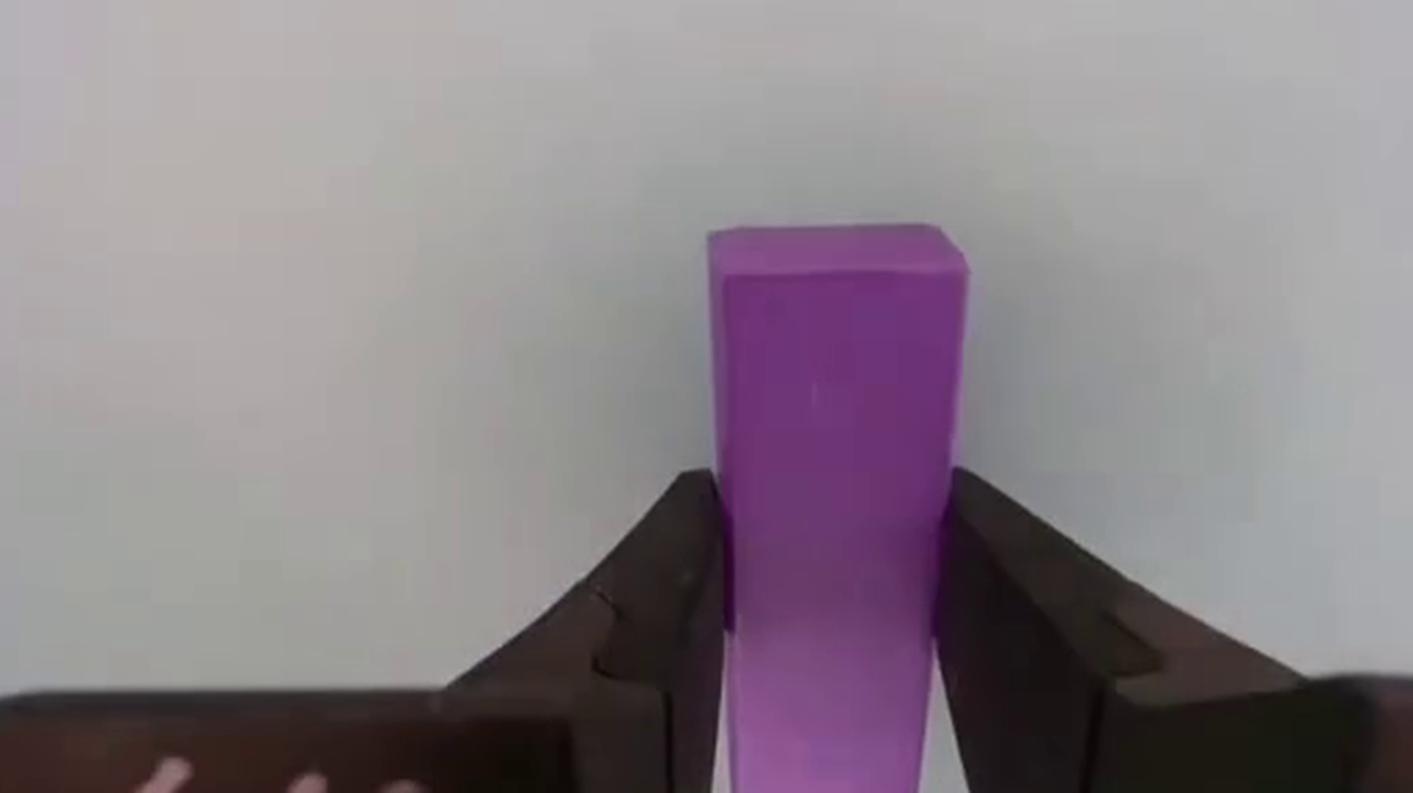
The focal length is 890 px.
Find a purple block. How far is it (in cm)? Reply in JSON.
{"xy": [835, 297], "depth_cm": 8.1}
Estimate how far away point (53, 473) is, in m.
0.122
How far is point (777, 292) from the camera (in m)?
0.081
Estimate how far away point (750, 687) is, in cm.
9.7
